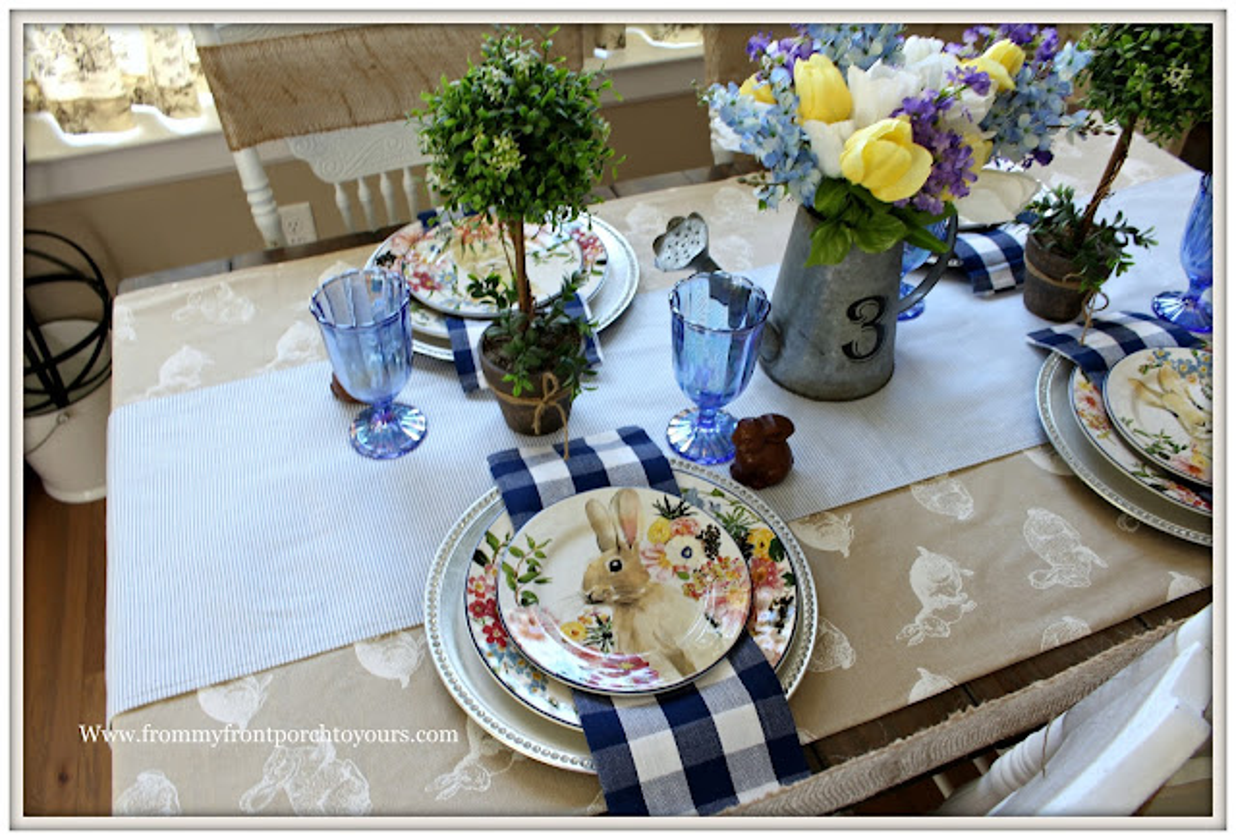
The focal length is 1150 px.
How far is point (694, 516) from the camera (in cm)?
103.0
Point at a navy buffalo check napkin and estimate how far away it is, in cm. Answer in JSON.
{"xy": [682, 721], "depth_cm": 89.4}
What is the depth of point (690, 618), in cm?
96.5
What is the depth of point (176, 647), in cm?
98.1
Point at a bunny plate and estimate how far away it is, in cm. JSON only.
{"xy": [624, 591], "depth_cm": 98.5}
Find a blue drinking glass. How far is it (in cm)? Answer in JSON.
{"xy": [713, 358], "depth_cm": 107.3}
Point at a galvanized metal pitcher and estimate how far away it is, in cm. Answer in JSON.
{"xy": [837, 317], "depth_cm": 115.3}
